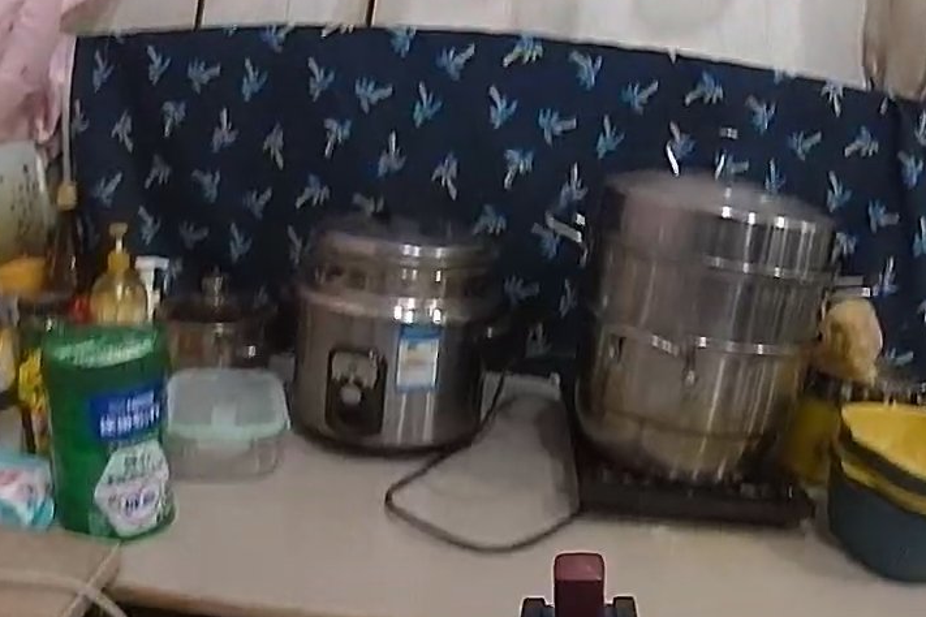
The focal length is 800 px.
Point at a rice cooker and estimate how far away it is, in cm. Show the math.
Location: (392, 346)
Edges: (379, 455), (399, 220)
Apparent size = √((399 - 379)² + (455 - 220)²) = 236 px
True size ≈ 27.5 cm
Distance from the camera = focal length × true size / apparent size = 800 × 27.5 / 236 = 93.2 cm
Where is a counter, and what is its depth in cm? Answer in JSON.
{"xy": [444, 569], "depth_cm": 74.4}
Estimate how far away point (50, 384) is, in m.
0.61
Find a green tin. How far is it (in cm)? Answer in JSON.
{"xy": [106, 425], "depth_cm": 62.5}
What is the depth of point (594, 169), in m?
1.11
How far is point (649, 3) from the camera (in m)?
1.14
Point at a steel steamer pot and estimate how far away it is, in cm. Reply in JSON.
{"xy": [714, 320], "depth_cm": 81.8}
